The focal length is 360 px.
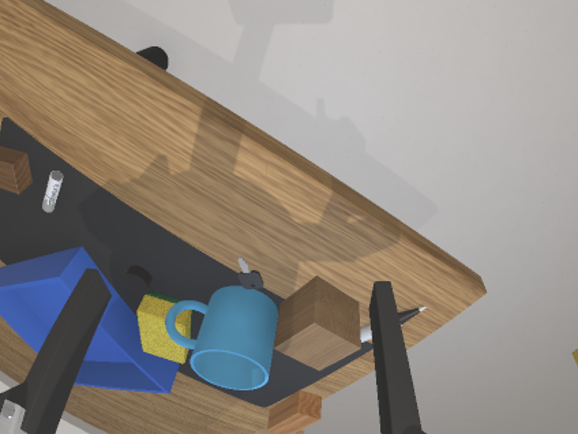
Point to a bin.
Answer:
(45, 306)

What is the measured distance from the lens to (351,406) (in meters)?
1.926

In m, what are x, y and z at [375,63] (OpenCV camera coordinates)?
(0.224, -0.399, 0.851)

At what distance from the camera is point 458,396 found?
1819 millimetres

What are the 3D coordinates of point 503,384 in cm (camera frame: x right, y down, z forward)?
(128.8, 103.6, 173.4)

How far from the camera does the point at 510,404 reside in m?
1.914

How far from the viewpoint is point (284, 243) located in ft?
1.059

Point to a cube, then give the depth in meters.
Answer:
[318,325], 0.296 meters

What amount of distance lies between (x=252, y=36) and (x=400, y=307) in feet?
2.542

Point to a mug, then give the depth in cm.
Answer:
[231, 330], 31.5 cm

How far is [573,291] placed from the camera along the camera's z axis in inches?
49.35

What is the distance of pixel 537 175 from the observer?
3.174 feet

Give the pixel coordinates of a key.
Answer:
[250,276]

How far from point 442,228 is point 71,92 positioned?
3.710ft

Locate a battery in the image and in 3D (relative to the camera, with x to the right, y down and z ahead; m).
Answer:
(52, 191), at (-0.236, -0.023, 0.302)

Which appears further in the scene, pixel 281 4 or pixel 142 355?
pixel 281 4

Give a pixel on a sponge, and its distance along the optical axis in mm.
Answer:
(156, 329), 372 mm

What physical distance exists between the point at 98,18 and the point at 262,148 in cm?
93.6

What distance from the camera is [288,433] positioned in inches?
19.86

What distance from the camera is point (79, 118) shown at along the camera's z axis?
269 mm

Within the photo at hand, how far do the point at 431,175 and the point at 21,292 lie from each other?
3.471 ft
